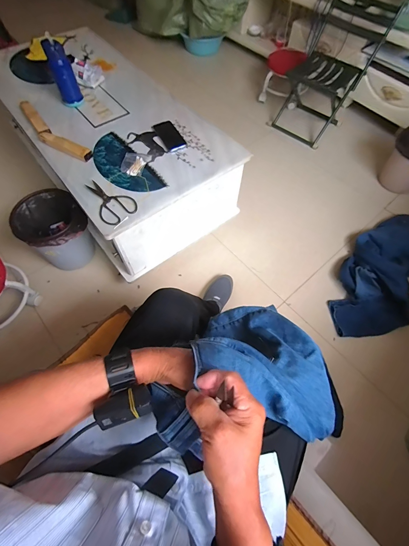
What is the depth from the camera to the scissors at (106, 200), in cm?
81.8
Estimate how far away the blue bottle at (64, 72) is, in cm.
98.9
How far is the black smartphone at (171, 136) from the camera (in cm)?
98.2
